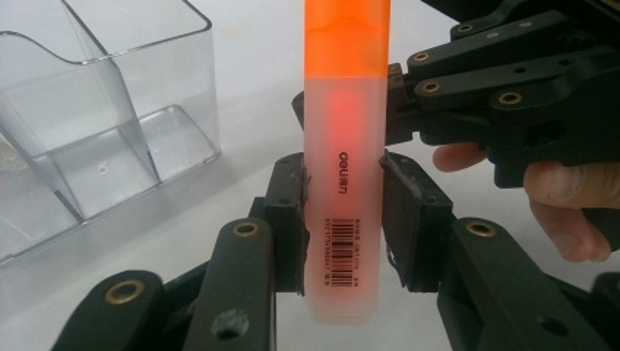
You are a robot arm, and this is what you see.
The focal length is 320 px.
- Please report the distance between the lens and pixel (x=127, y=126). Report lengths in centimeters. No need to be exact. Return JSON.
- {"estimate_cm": 14}
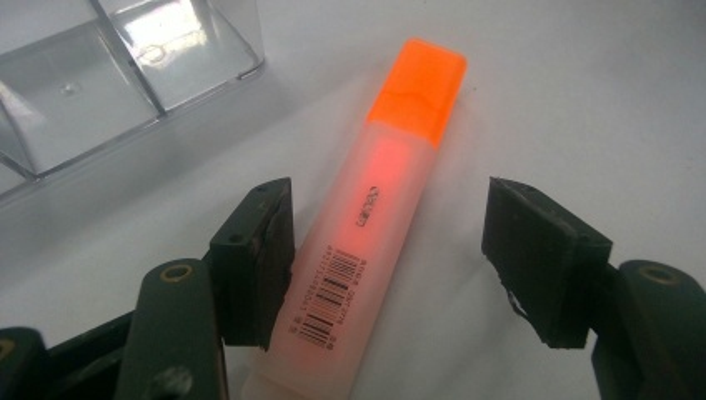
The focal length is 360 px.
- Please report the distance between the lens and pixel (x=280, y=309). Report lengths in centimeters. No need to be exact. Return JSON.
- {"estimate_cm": 9}
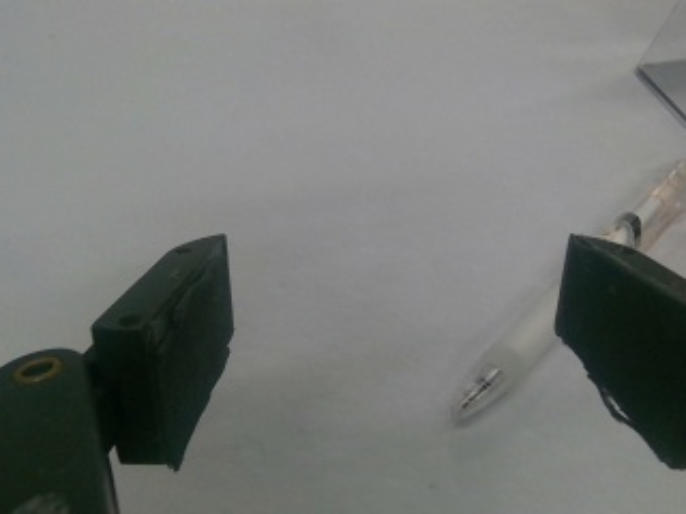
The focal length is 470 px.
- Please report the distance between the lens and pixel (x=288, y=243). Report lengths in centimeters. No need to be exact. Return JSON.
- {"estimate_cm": 15}
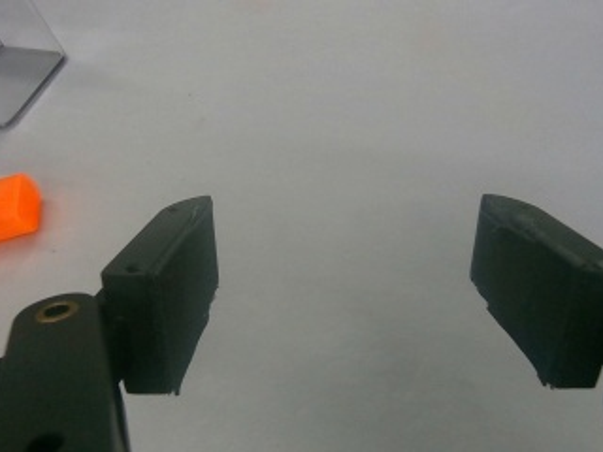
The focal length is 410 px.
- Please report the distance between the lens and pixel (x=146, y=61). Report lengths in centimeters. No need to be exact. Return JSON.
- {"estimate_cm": 22}
